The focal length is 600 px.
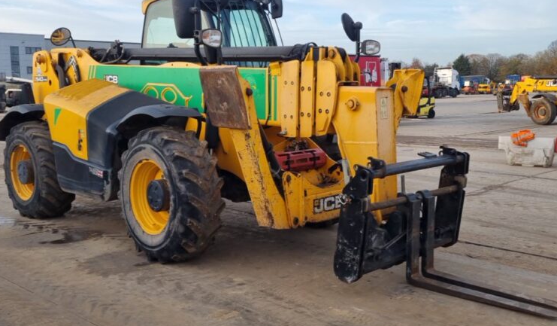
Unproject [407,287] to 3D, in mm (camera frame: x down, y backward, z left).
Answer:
(951, -4536, -985)

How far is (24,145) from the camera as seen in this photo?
6.90 m

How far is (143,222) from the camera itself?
532 cm

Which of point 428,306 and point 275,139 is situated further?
point 275,139

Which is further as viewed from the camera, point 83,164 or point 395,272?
point 83,164

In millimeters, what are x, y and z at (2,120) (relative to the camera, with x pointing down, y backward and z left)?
(-526, -7309, 3384)

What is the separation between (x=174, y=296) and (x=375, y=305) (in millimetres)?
1481

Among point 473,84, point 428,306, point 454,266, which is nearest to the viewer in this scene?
point 428,306

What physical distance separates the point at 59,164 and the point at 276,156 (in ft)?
8.91

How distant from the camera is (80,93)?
6.26 metres

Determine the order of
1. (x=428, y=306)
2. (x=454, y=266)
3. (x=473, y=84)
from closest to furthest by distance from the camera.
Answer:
(x=428, y=306) → (x=454, y=266) → (x=473, y=84)

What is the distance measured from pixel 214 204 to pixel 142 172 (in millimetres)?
914

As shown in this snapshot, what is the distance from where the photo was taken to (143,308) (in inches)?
166

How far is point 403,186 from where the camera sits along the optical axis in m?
4.60

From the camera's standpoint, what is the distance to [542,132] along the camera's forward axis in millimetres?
19125

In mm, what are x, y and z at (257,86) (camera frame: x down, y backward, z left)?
(-658, -5154, 182)

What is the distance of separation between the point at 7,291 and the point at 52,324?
834 millimetres

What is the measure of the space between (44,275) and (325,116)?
8.70ft

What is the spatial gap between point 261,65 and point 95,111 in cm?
168

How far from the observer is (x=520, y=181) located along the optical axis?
9.75 meters

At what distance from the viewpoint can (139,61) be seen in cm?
682

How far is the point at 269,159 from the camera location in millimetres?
4938

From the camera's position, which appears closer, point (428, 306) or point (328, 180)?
point (428, 306)
